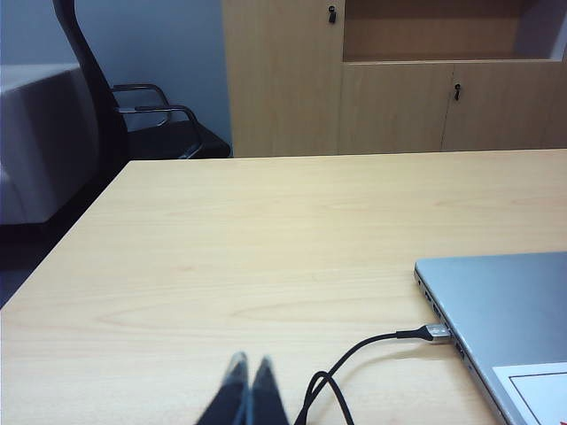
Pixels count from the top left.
| range to the spot at (351,209) (cm) | 53.6 |
| Euclidean the spot at (196,39)–the spot at (299,263) (cm) | 205.9 |
| depth of the spot at (196,39) (cm) | 215.6 |
